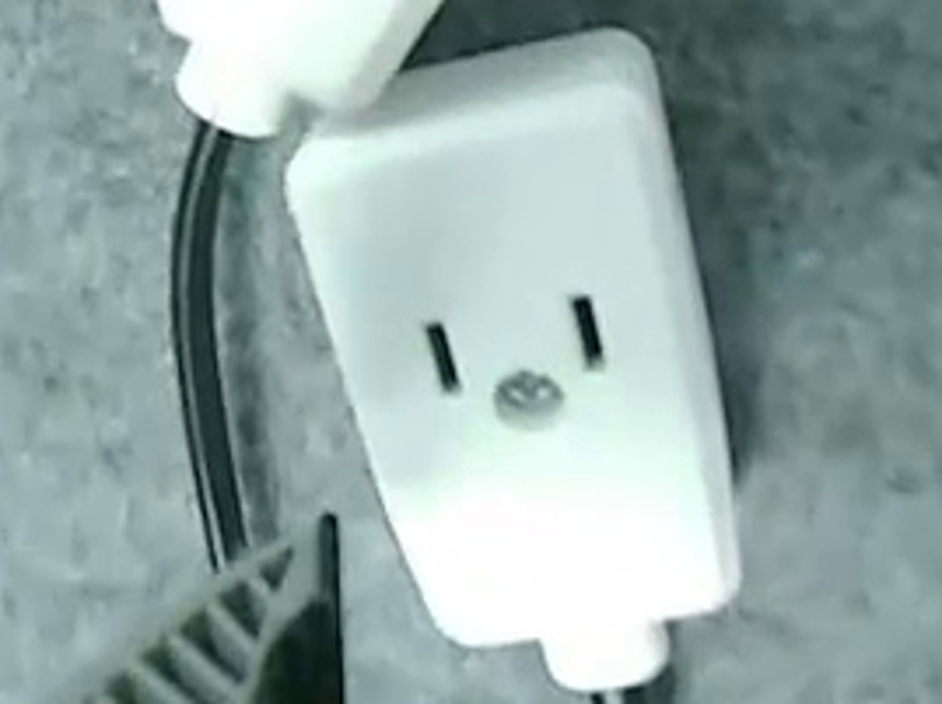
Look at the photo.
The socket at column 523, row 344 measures 3.0cm across.
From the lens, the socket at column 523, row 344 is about 12.5cm away.
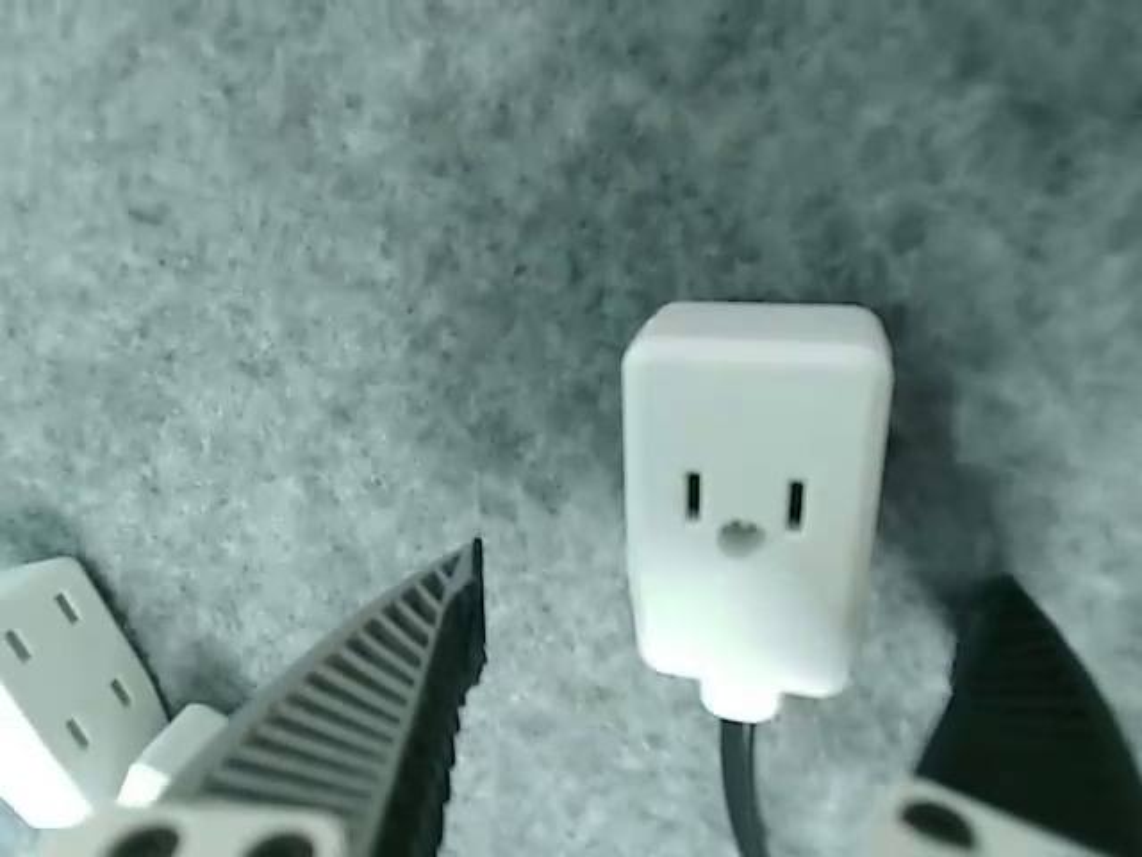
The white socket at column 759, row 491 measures 3.0cm across.
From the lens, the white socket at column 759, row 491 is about 9.5cm away.
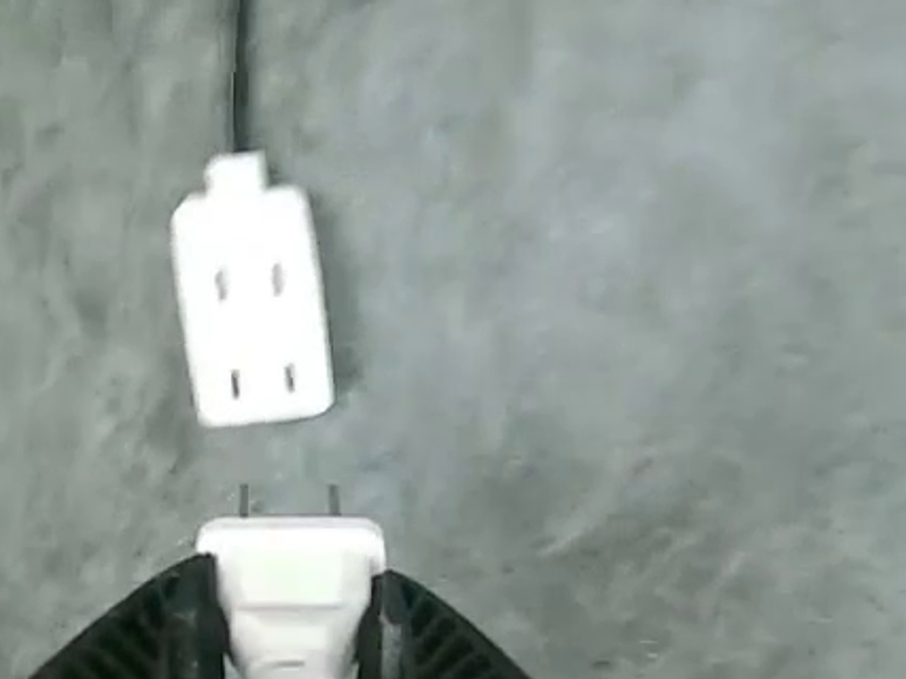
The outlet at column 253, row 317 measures 3.1cm across.
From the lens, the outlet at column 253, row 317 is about 20.5cm away.
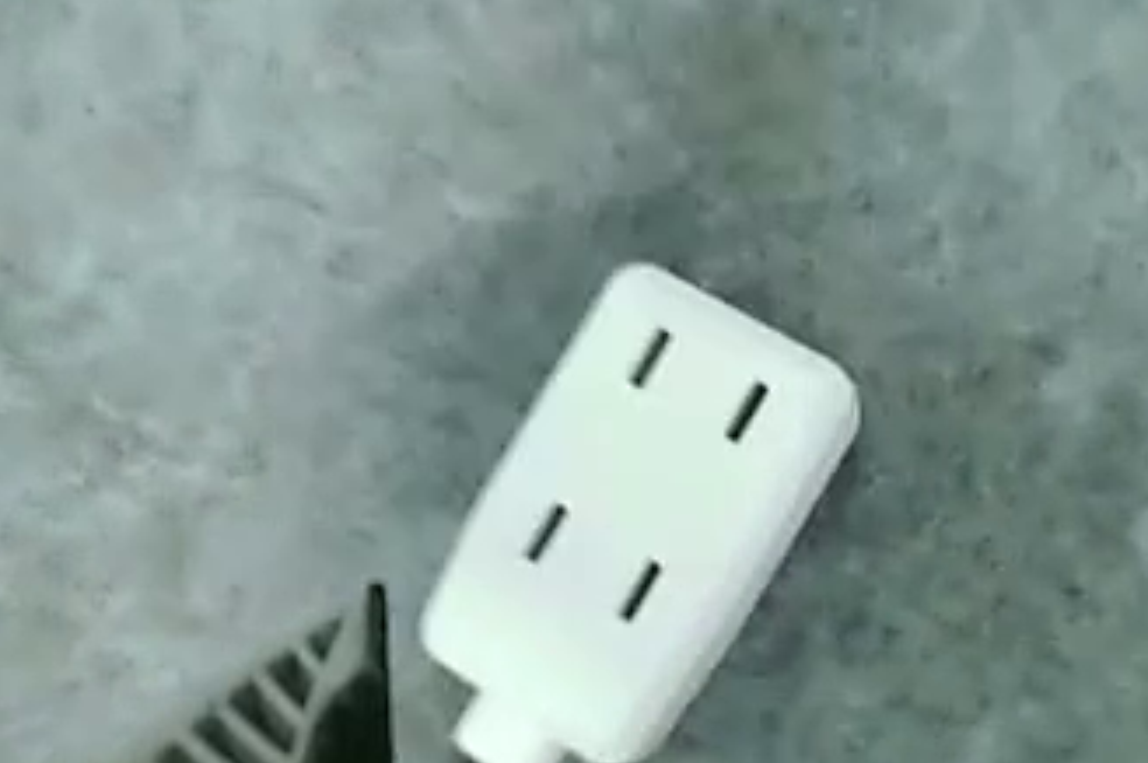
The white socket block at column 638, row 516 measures 3.1cm across.
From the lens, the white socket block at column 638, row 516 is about 16.7cm away.
